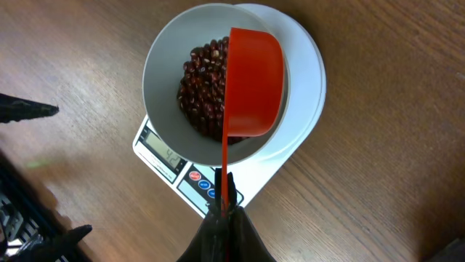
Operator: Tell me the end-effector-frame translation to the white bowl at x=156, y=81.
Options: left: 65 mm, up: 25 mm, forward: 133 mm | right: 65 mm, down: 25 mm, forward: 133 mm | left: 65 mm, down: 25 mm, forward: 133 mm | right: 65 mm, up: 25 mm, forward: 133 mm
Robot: left: 65 mm, up: 25 mm, forward: 133 mm
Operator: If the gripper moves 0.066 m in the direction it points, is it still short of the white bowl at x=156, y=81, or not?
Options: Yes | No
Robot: Yes
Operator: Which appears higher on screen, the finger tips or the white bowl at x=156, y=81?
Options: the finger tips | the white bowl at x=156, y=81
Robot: the white bowl at x=156, y=81
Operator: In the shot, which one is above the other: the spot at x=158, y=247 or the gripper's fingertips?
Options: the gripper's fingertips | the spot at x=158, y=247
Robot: the gripper's fingertips
